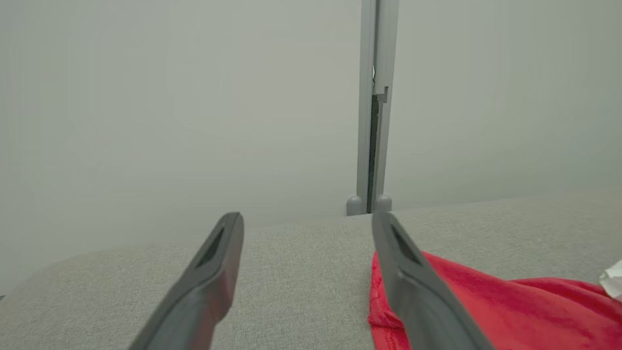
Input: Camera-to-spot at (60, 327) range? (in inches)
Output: 11.9 inches
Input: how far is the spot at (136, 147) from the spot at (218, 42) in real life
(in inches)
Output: 11.0 inches
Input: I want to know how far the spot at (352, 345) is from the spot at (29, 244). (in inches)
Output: 33.1 inches
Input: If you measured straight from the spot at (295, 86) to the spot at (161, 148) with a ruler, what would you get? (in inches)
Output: 12.4 inches
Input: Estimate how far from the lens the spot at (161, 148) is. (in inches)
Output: 27.6 inches
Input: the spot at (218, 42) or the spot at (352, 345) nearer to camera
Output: the spot at (352, 345)
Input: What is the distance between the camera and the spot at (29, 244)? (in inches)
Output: 28.9 inches
